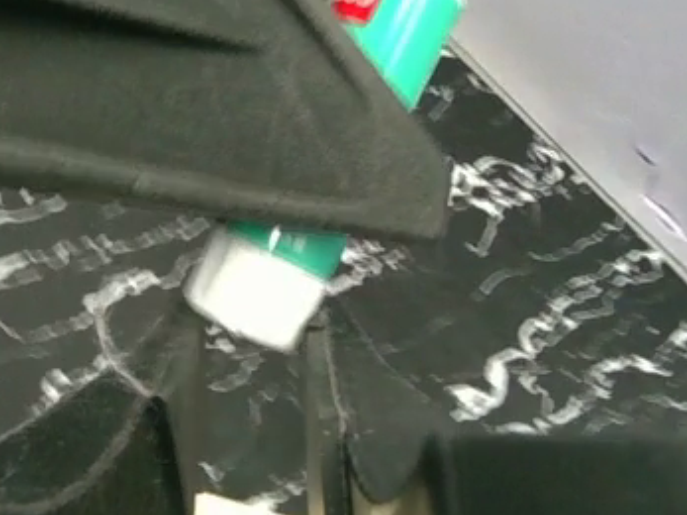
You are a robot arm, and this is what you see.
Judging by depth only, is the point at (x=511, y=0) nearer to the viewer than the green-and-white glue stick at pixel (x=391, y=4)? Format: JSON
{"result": false}
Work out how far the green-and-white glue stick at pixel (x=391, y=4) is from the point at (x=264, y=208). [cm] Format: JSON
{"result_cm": 3.6}
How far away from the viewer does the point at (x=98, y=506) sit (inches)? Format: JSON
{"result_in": 2.4}
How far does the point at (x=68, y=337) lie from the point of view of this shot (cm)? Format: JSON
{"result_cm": 56.7}
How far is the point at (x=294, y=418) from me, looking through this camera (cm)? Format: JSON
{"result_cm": 55.2}
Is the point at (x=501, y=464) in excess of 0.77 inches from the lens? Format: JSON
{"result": true}
